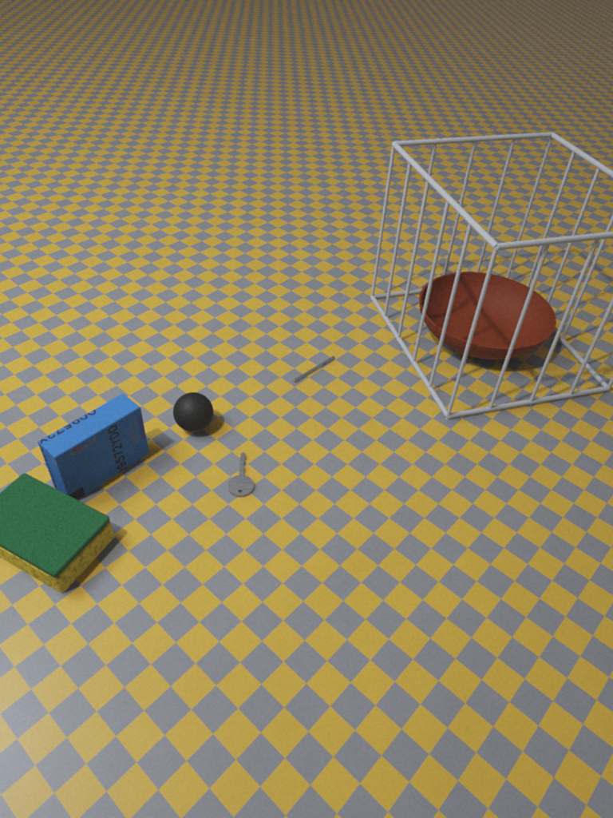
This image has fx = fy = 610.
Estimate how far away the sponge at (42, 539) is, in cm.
50.6
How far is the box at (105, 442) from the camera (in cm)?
55.9
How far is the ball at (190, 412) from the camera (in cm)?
62.5
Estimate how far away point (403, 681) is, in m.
0.477
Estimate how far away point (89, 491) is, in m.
0.597
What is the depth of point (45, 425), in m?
0.659
